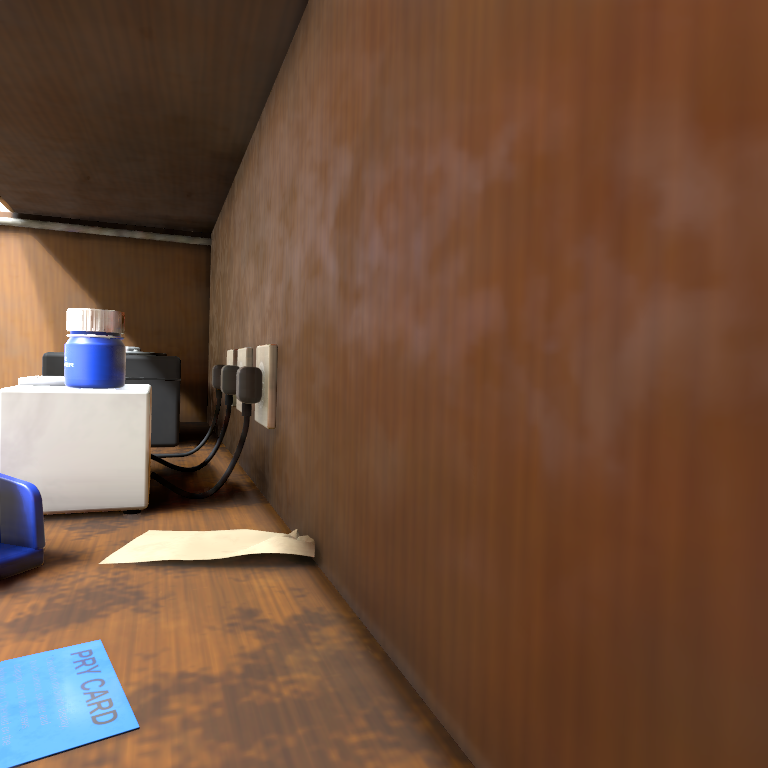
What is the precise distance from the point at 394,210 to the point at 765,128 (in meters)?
0.197

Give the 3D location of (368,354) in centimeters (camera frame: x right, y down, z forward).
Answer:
(-0.9, -1.6, 32.8)

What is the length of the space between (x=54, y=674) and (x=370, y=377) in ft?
0.665

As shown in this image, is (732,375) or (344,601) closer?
(732,375)

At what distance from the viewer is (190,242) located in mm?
1341

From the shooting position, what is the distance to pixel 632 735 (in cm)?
14.3

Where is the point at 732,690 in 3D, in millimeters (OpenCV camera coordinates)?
(70, 62, 119)

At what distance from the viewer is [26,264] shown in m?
1.238

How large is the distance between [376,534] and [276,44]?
0.475m

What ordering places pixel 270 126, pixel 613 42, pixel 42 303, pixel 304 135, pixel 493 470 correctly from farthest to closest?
pixel 42 303 > pixel 270 126 > pixel 304 135 > pixel 493 470 > pixel 613 42

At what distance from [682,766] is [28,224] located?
4.663 ft

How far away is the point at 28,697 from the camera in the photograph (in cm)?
24.4

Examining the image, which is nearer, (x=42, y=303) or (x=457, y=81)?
(x=457, y=81)

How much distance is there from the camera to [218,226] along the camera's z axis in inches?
47.31

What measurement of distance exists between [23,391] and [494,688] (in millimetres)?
467

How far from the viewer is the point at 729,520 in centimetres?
12.0

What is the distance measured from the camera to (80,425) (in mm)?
516

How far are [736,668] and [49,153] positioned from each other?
1017 millimetres

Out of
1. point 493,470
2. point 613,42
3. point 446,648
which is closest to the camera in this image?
point 613,42

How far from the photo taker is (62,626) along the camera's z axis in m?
0.311

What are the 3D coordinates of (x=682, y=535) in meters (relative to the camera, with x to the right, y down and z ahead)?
(0.066, 0.034, 0.130)

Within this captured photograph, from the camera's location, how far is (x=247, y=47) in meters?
0.557

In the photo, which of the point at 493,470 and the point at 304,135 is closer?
the point at 493,470
